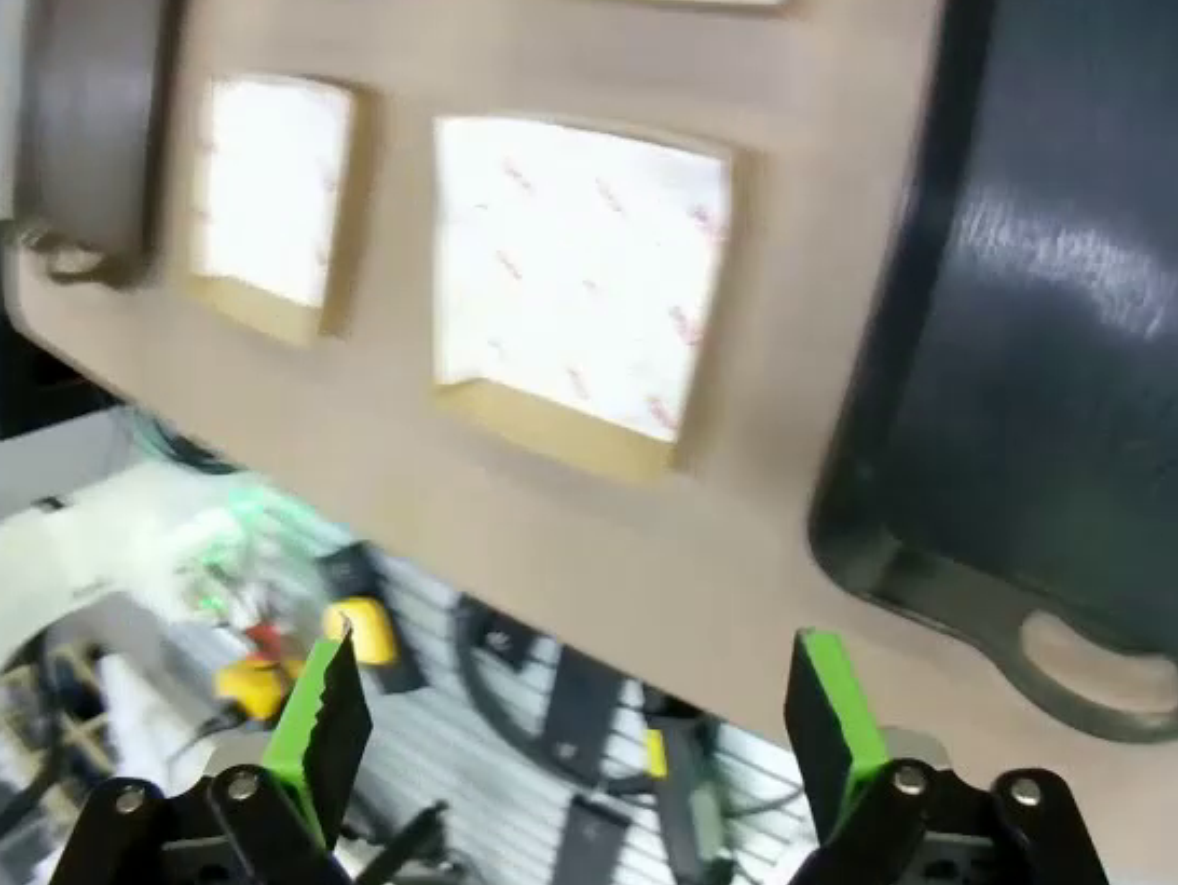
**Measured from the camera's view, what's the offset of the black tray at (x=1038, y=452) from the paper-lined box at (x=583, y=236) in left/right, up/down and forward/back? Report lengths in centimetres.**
right 17.4cm, down 9.6cm and back 8.2cm

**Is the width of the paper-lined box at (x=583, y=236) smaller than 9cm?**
no

